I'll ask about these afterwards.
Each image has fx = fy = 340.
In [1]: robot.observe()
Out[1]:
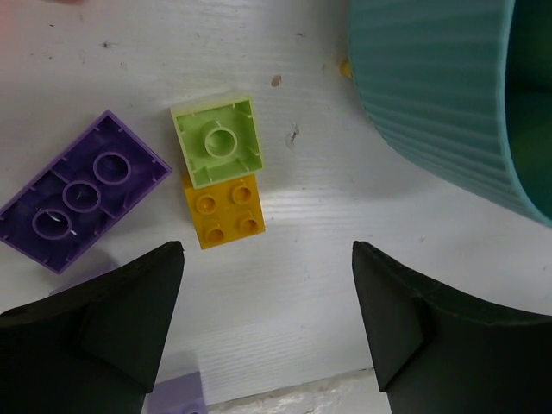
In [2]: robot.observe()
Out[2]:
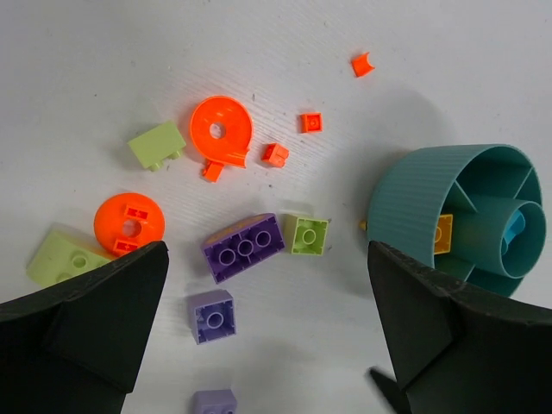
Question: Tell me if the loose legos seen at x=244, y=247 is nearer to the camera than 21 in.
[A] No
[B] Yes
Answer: [B] Yes

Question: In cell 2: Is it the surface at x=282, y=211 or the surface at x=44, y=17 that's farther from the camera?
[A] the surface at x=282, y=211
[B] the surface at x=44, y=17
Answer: [A] the surface at x=282, y=211

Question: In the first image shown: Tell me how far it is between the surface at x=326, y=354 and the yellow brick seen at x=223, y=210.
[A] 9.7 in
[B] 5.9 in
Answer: [B] 5.9 in

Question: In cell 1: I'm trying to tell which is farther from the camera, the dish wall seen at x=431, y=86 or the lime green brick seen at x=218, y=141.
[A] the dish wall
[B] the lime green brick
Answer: [B] the lime green brick

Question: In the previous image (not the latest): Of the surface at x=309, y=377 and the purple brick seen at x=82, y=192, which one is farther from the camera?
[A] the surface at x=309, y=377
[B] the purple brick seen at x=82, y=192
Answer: [A] the surface at x=309, y=377

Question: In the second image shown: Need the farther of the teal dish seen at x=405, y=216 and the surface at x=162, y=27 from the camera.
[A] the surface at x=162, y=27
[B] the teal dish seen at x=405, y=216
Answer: [B] the teal dish seen at x=405, y=216

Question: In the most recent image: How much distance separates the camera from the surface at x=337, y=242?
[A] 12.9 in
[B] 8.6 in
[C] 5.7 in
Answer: [A] 12.9 in

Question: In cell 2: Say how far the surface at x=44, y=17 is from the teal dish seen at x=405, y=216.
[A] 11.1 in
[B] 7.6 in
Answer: [A] 11.1 in

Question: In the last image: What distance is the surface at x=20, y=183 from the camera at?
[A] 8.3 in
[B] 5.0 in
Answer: [A] 8.3 in

